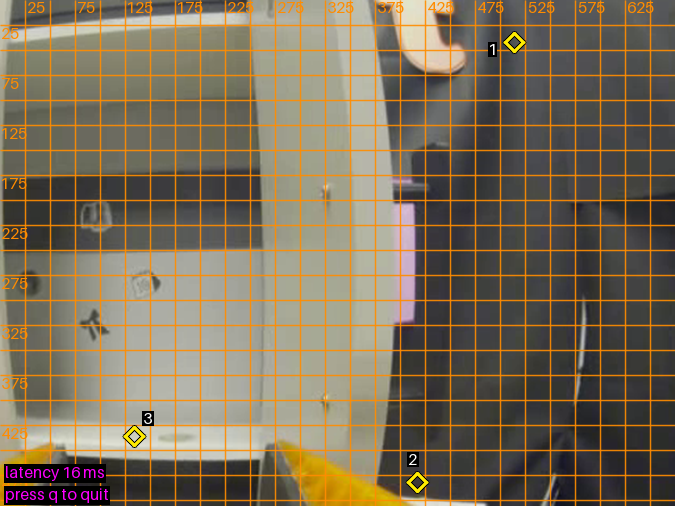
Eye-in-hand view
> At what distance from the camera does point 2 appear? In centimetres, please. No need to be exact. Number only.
106
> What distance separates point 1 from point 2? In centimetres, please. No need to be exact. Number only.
114
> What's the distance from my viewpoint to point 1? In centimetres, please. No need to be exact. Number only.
107
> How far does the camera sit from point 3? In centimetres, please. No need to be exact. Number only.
48
